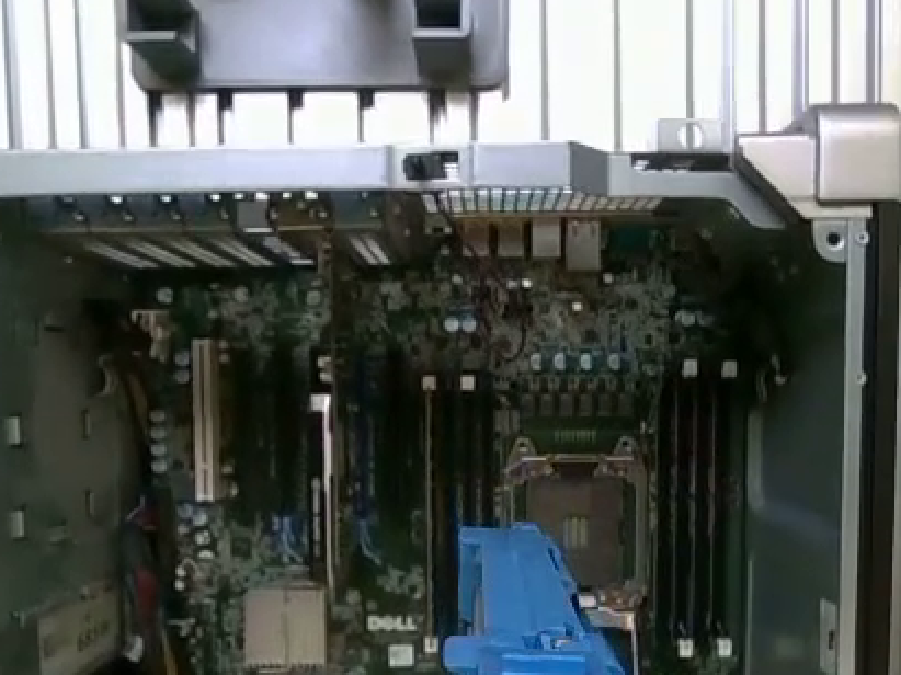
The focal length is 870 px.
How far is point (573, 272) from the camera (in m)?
0.458
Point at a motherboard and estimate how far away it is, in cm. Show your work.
Location: (411, 428)
Edge pixels: (138, 508), (738, 490)
Apparent size = √((738 - 138)² + (508 - 490)²) = 600 px
True size ≈ 31.8 cm
Depth = focal length × true size / apparent size = 870 × 31.8 / 600 = 46.1 cm
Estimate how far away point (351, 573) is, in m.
0.478
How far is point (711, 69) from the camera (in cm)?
47.2
